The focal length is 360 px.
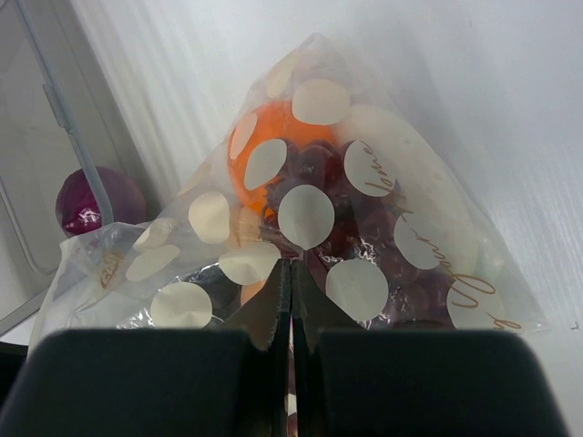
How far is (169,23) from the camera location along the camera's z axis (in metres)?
0.32

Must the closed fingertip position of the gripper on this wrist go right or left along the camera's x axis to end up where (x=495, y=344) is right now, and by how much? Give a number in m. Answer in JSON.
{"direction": "right", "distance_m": 0.021}

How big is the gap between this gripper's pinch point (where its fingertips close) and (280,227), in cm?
1.8

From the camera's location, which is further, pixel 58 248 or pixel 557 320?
pixel 58 248

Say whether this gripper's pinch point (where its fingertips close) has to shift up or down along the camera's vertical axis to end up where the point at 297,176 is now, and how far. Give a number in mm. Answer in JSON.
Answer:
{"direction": "up", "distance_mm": 40}

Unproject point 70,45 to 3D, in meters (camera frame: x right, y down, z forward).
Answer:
(-0.234, -0.184, 0.368)

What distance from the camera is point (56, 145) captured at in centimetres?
38.7

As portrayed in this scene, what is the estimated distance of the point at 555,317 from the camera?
22.0cm

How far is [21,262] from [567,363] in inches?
21.31

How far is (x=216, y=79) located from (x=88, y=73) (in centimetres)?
15.8

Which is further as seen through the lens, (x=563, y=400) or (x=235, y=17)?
(x=235, y=17)

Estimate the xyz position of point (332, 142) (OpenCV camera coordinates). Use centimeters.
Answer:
(1.8, -3.8, 17.2)

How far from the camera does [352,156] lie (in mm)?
170

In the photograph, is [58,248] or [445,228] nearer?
[445,228]

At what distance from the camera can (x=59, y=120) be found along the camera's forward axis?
0.766ft

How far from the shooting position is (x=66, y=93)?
37.5cm

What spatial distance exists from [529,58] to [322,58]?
0.13m

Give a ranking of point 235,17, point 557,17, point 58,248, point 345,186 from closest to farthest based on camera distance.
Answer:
point 345,186, point 557,17, point 235,17, point 58,248

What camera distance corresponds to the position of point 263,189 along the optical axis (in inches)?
6.26

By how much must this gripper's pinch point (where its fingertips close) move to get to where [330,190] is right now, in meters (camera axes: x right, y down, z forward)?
(0.017, -0.033, 0.008)

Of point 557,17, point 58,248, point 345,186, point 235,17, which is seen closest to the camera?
point 345,186

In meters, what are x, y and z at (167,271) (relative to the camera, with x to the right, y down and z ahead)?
(-0.057, 0.022, 0.158)

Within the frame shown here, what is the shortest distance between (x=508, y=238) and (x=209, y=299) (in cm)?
19.1

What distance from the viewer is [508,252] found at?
22.7 centimetres

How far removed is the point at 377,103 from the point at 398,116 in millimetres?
17

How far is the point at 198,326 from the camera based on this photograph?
0.15 meters
